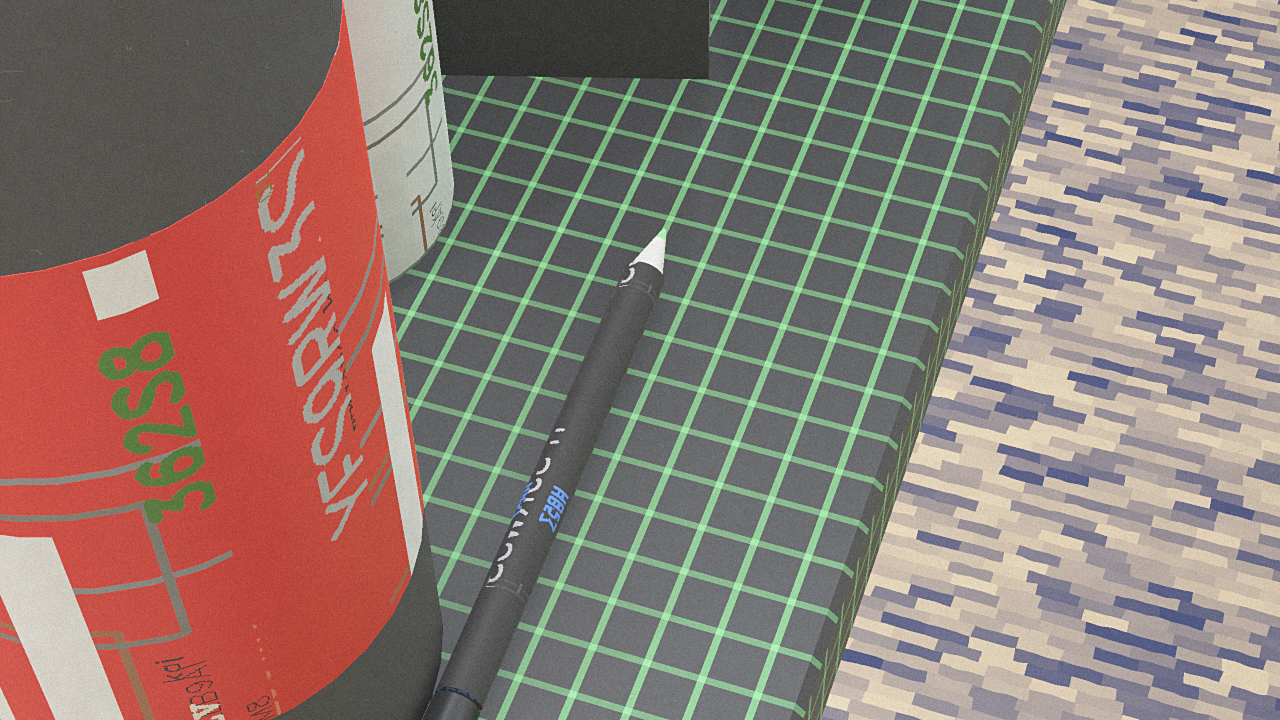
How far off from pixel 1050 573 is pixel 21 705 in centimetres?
125.2

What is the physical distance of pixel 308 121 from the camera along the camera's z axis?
28.4cm

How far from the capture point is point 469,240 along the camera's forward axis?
478mm

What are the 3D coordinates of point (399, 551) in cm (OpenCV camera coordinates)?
(-4.0, 3.2, 36.6)

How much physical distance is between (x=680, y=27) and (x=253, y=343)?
22.1 cm

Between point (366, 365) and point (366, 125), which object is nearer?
point (366, 365)

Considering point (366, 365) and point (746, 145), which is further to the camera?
point (746, 145)

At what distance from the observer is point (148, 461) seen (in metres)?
0.30

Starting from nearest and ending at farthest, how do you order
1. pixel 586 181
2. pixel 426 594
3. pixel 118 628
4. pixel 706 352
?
pixel 118 628 → pixel 426 594 → pixel 706 352 → pixel 586 181

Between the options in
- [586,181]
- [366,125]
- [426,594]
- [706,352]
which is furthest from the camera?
[586,181]

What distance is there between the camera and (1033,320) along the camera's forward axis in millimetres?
1682

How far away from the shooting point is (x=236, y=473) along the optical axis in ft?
1.02

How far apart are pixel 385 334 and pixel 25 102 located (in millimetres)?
97

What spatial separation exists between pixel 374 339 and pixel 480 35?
18.5 cm

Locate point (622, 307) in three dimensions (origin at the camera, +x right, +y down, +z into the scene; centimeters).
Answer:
(-0.4, -1.1, 45.3)

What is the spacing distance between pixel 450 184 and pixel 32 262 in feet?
0.70

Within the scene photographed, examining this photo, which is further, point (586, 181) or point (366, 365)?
point (586, 181)

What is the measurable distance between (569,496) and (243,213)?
6.25 inches

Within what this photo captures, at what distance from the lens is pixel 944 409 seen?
1.63 meters

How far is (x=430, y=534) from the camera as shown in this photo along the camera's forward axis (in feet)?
1.41

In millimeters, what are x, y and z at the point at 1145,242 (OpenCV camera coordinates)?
(395, -92, 1730)

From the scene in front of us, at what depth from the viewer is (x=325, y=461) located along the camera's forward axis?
0.33 meters

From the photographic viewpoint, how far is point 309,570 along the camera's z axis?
33.8cm
